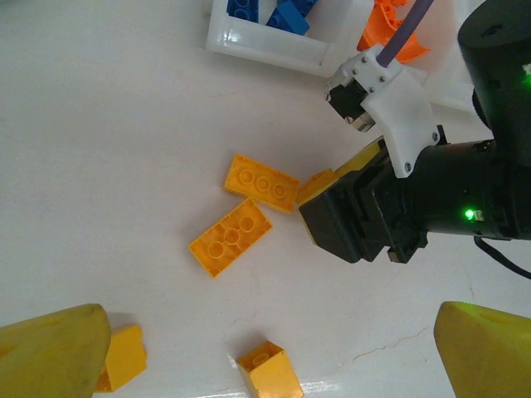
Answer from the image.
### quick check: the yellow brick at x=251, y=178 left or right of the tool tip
Left.

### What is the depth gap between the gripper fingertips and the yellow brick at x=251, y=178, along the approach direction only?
18.8 cm.

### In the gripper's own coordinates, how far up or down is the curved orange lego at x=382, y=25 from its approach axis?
Up 8.8 cm.

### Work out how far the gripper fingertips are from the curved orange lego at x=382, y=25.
32.6 cm.

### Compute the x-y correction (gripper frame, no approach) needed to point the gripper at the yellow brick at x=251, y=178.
Left 1.5 cm, down 3.3 cm.

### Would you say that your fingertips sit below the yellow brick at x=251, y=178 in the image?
Yes.

